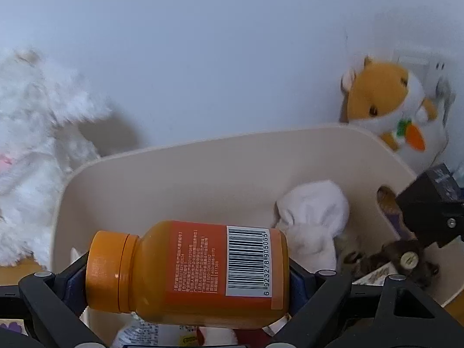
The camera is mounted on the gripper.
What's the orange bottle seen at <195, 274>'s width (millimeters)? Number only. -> 38
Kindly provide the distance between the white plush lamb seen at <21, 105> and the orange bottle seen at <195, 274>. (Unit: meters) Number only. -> 0.204
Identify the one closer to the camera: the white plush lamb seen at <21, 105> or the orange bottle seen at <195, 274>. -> orange bottle
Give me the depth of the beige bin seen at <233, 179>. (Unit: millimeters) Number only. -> 311
